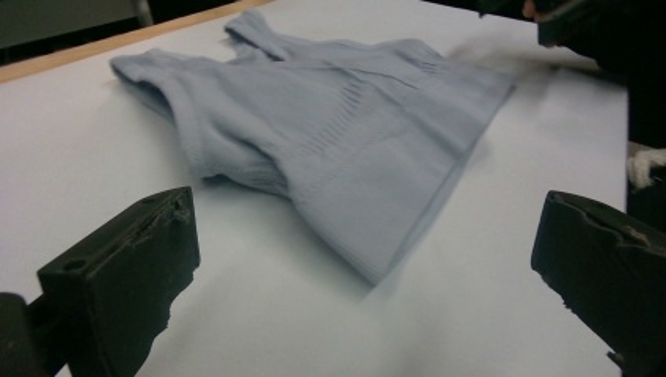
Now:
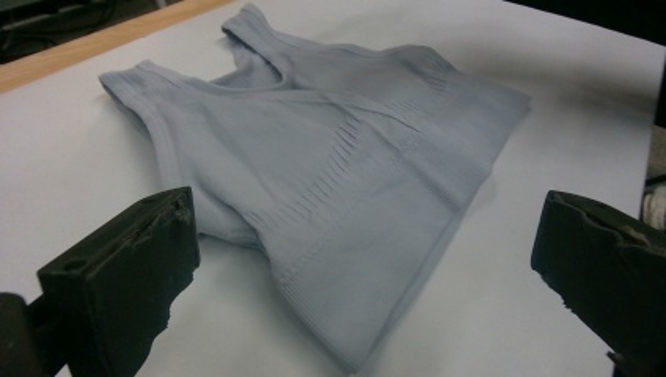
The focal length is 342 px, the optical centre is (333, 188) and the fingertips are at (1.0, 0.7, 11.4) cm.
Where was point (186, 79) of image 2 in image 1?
[195, 57]
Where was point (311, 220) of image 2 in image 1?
[324, 155]
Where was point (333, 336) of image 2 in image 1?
[354, 248]
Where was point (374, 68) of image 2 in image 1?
[368, 56]
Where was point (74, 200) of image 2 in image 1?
[86, 160]
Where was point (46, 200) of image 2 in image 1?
[56, 161]
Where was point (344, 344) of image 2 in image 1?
[366, 255]
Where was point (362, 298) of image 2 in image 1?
[378, 220]
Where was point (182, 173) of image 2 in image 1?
[199, 118]
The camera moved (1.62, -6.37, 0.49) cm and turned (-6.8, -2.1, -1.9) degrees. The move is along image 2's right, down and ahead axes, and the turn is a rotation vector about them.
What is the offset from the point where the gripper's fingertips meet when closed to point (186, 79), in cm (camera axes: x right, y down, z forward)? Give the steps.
Same point in image 1: (195, 57)
Lens distortion: small
Corrected for the turn = (195, 57) rotated by (6.8, 2.1, 1.9) degrees = (207, 6)
Parallax in y = 6 - 79 = -73 px
Pixels from centre = 6 - 188 = -182 px
Depth = (focal length × move down - pixels from centre × move ahead) / parallax = (342 × (-6.37) - (-182) × 0.49) / (-73) = (-2178.54 - (-89.18)) / (-73) = -2089.36 / (-73) = 28.6 cm
Right of the camera = (x - centre x) × depth / focal length = (186 - 333) × 28.6 / 342 = -12.3 cm
Down from the camera = (y - centre y) × depth / focal length = (79 - 188) × 28.6 / 342 = -9.1 cm
Offset = (right, down, depth) - fingertips = (-12.3, -9.1, 28.6) - (1.0, 0.7, 11.4) = (-13.3, -9.8, 17.2) cm
Between the fingers? no
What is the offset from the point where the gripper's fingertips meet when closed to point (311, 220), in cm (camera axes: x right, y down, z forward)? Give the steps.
Same point in image 1: (324, 155)
Lens distortion: small
Corrected for the turn = (324, 155) rotated by (6.8, 2.1, 1.9) degrees = (338, 113)
Parallax in y = 113 - 220 = -107 px
Pixels from centre = 113 - 188 = -75 px
Depth = (focal length × move down - pixels from centre × move ahead) / parallax = (342 × (-6.37) - (-75) × 0.49) / (-107) = (-2178.54 - (-36.75)) / (-107) = -2141.79 / (-107) = 20.0 cm
Right of the camera = (x - centre x) × depth / focal length = (311 - 333) × 20.0 / 342 = -1.3 cm
Down from the camera = (y - centre y) × depth / focal length = (220 - 188) × 20.0 / 342 = 1.9 cm
Offset = (right, down, depth) - fingertips = (-1.3, 1.9, 20.0) - (1.0, 0.7, 11.4) = (-2.3, 1.2, 8.6) cm
Between the fingers? no
